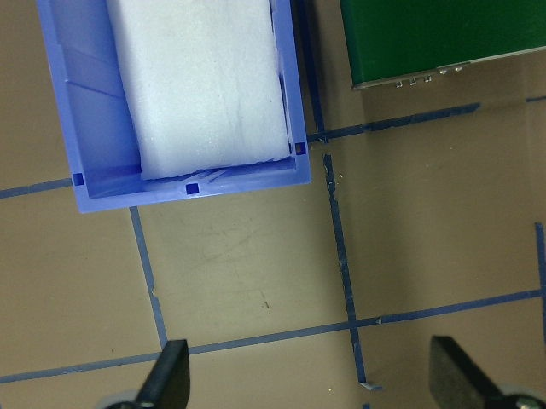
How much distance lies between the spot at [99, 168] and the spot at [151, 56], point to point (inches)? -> 5.6 in
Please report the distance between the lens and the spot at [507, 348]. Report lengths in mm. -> 499 mm
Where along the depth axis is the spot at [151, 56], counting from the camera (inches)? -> 16.6 in
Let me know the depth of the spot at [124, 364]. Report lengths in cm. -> 51.1 cm
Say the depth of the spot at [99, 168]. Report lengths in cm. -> 36.3 cm
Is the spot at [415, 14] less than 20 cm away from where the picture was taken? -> Nope
